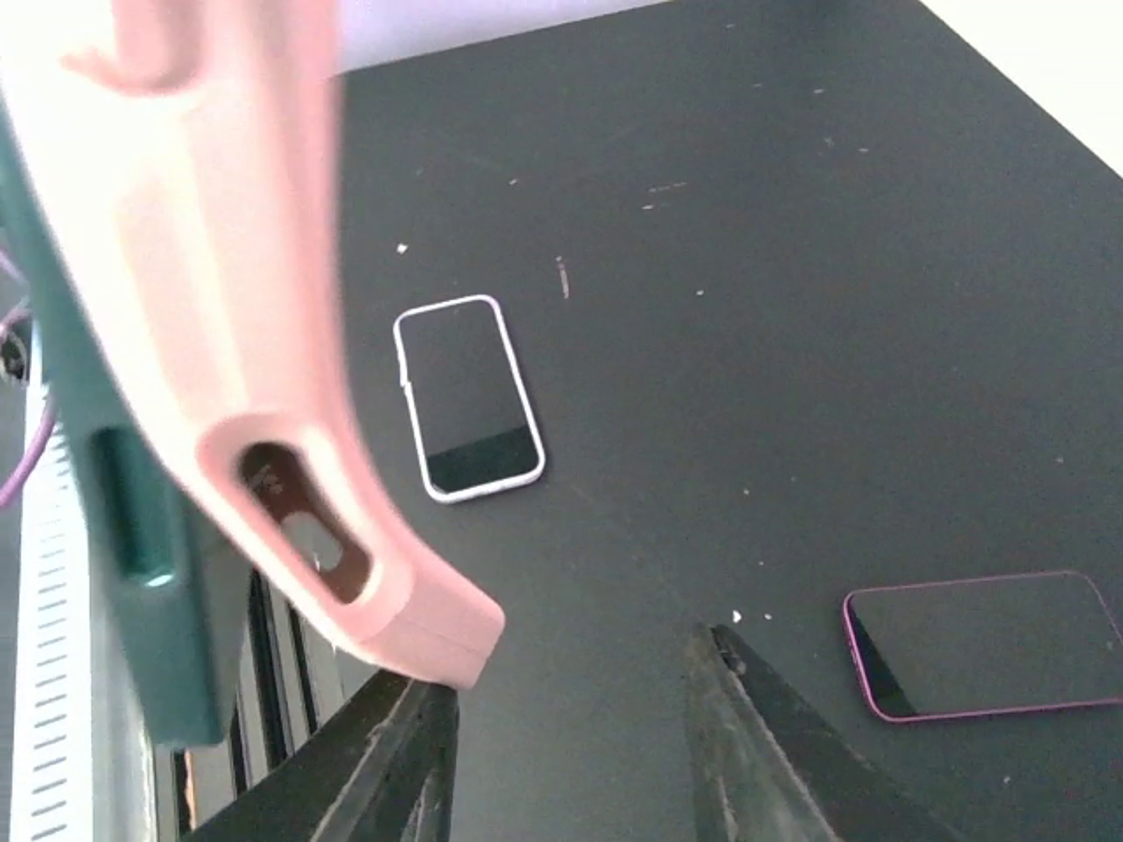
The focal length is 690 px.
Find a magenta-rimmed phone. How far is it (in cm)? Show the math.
Location: (983, 642)
Edges: (978, 578), (990, 715)
Span in pixels = sqrt((990 - 978)**2 + (715 - 578)**2) = 138 px
True span ~ 7.4 cm
Distance from the camera = focal length * true span / span in pixels = 690 * 7.4 / 138 = 37.0 cm
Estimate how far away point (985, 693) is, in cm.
36.3
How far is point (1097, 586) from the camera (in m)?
0.398
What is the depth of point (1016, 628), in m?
0.379
